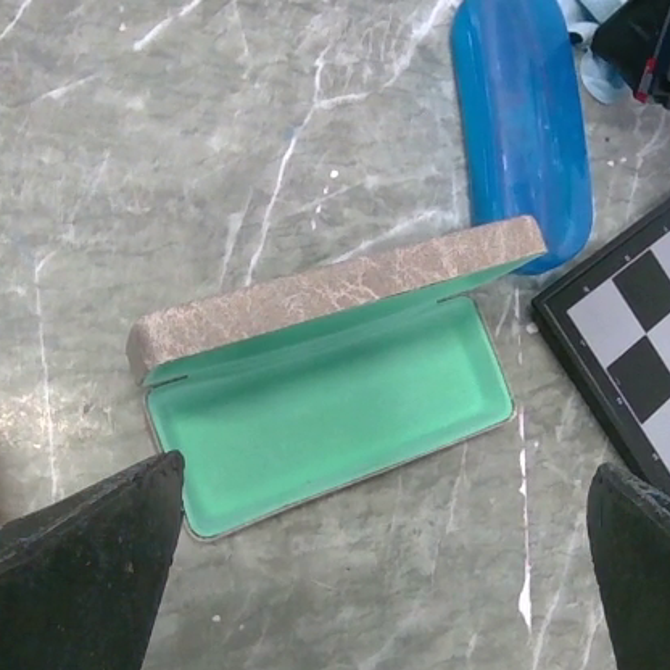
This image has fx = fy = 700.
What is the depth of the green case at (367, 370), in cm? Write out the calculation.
Actual size ≈ 16.0 cm
Opposite edges: (155, 434), (487, 335)
Apparent size = √((487 − 155)² + (434 − 335)²) = 346 px
Distance from the camera = focal length × actual size ÷ apparent size = 700 × 16.0 ÷ 346 = 32.4 cm
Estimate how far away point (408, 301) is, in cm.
28.2
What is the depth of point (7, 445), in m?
0.264
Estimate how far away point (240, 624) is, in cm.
28.8
